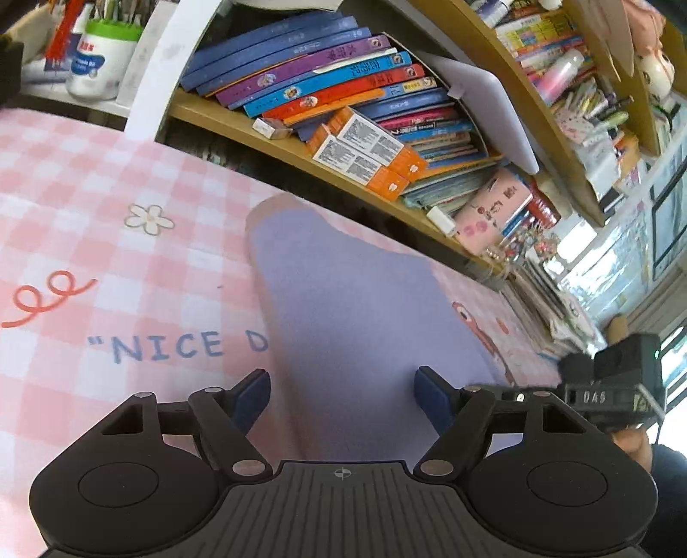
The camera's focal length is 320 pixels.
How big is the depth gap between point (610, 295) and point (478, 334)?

141.5 centimetres

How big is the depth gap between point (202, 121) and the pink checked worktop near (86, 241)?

14.0 centimetres

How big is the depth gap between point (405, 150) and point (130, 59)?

16.3 centimetres

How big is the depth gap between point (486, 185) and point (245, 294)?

30.3 centimetres

